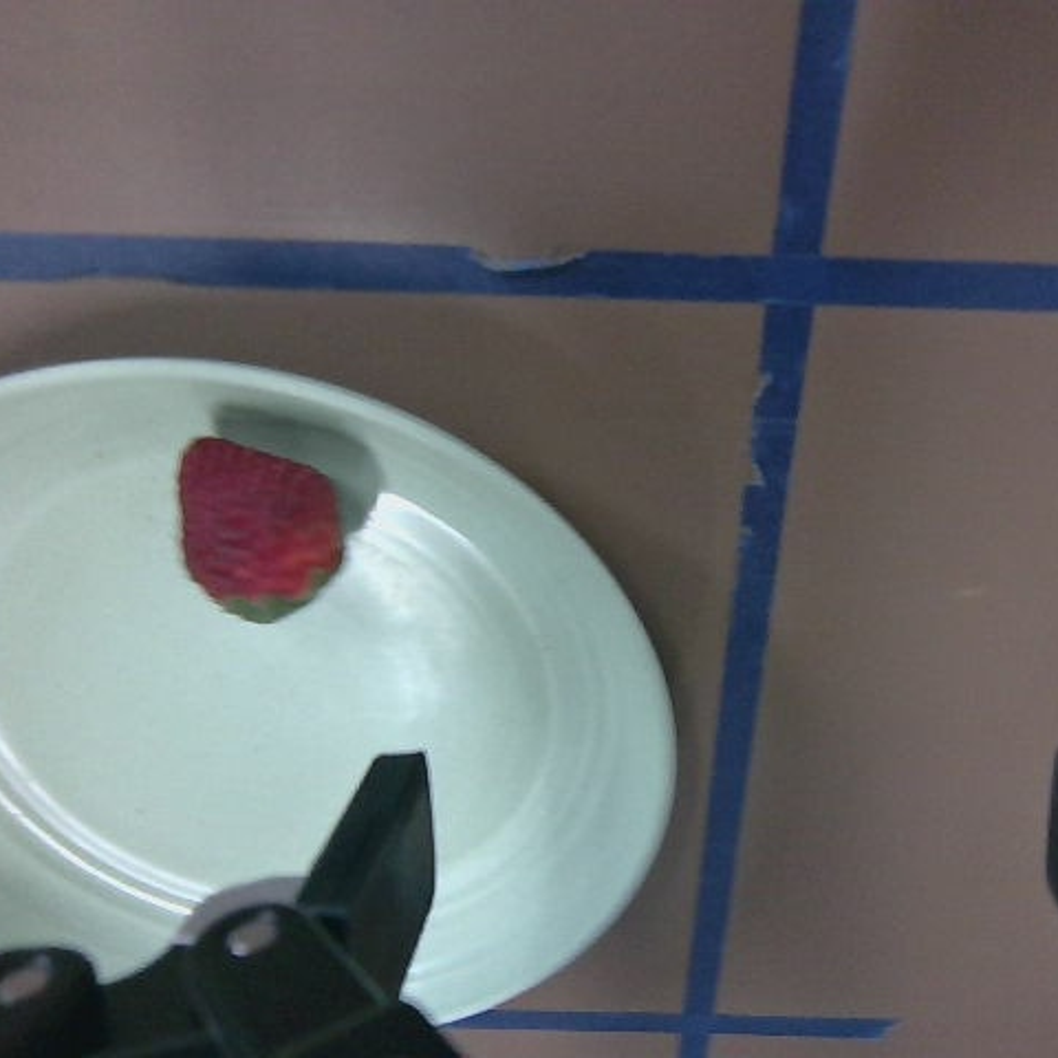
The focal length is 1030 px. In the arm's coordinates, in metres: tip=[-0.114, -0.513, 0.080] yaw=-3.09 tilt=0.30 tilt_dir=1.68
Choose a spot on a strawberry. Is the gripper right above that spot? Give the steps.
Strawberry: pixel (261, 530)
Going straight down, the gripper lands at: (713, 524)
Gap right in the picture ≈ -0.087 m
Gap up in the picture ≈ 0.018 m
Picture right, in the arm's axes = (cos(yaw), sin(yaw)) = (cos(-3.09), sin(-3.09)) = (-0.999, -0.052)
Picture up, in the arm's axes = (-sin(yaw), cos(yaw)) = (0.052, -0.999)
Move = gap right · picture right + gap up · picture up = -0.087 · (-0.999, -0.052) + 0.018 · (0.052, -0.999) = (0.088, -0.013) m
Target = tip + move = (-0.114, -0.513) + (0.088, -0.013) = (-0.026, -0.526) m
Distance to move = √(0.088² + (-0.013)²) = 0.089 m
Lined up (within 0.02 m)? 0.089 ≥ 0.02, so no
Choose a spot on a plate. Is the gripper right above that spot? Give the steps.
Plate: pixel (153, 750)
Going straight down, the gripper lands at: (713, 524)
Gap right in the picture ≈ -0.138 m
Gap up in the picture ≈ -0.058 m
Picture right, in the arm's axes = (cos(yaw), sin(yaw)) = (cos(-3.09), sin(-3.09)) = (-0.999, -0.052)
Picture up, in the arm's axes = (-sin(yaw), cos(yaw)) = (0.052, -0.999)
Move = gap right · picture right + gap up · picture up = -0.138 · (-0.999, -0.052) + (-0.058) · (0.052, -0.999) = (0.135, 0.065) m
Target = tip + move = (-0.114, -0.513) + (0.135, 0.065) = (0.021, -0.448) m
Distance to move = √(0.135² + 0.065²) = 0.150 m
Lined up (within 0.02 m)? 0.150 ≥ 0.02, so no
